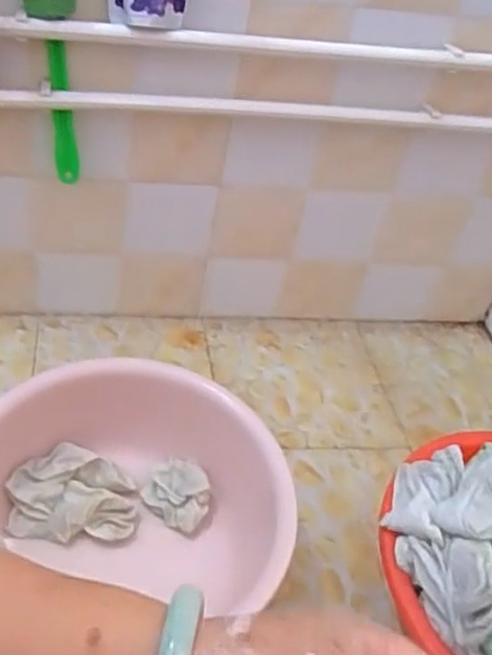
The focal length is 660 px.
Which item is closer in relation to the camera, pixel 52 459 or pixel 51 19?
pixel 51 19

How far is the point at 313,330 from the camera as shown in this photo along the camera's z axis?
1275 mm

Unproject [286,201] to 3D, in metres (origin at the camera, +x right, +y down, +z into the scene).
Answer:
(0.064, -0.212, 1.090)

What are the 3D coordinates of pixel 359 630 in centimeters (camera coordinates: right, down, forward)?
(5.2, 14.1, 34.0)

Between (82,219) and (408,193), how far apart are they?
21.13 inches

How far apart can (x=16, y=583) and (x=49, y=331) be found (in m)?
0.86

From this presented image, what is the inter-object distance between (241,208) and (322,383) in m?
0.33

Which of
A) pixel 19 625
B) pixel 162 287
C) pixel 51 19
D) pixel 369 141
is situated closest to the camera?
pixel 19 625

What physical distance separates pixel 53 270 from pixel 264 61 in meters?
0.50

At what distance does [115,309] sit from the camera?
1.18 metres

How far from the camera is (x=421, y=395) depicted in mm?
1199

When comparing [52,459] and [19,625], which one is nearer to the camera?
[19,625]

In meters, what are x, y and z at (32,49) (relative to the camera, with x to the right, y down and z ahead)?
(-0.277, -0.363, 0.807)

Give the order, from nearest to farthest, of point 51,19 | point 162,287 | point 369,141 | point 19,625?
1. point 19,625
2. point 51,19
3. point 369,141
4. point 162,287

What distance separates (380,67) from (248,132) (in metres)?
0.21

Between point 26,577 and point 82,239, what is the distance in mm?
808

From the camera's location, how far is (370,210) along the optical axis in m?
1.13

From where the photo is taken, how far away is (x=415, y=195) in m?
1.11

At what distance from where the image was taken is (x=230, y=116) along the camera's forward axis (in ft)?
3.05

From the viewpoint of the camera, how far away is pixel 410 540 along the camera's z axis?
79.5cm

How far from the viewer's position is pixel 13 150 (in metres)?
0.91

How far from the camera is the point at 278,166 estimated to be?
102.8cm
